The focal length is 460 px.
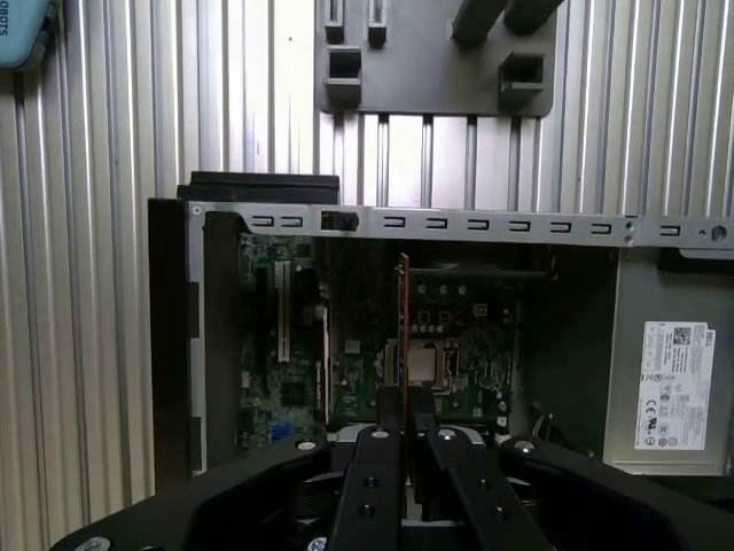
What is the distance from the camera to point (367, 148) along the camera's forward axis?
0.40 metres

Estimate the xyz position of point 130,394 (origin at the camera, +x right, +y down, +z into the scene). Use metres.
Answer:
(-0.220, 0.106, 0.417)

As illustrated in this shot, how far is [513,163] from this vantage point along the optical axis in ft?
1.32

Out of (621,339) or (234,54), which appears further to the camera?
(234,54)

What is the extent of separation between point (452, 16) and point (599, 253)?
9.54 inches

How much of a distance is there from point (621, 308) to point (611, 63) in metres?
0.26

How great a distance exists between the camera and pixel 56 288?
0.41 metres

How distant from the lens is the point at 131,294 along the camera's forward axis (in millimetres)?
407

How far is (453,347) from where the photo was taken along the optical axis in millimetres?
404

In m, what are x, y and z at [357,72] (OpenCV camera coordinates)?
(-0.009, -0.172, 0.375)

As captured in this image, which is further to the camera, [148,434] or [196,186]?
[148,434]

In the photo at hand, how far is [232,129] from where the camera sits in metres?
0.39

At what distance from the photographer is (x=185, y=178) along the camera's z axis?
1.302 feet

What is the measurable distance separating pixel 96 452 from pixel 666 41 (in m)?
0.64

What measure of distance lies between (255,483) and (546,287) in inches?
12.31

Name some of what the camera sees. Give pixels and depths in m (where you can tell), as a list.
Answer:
- green motherboard (459,333): 0.406 m
- ram (405,328)

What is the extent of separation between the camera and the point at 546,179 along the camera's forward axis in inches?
15.89

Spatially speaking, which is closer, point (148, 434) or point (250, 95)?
point (250, 95)
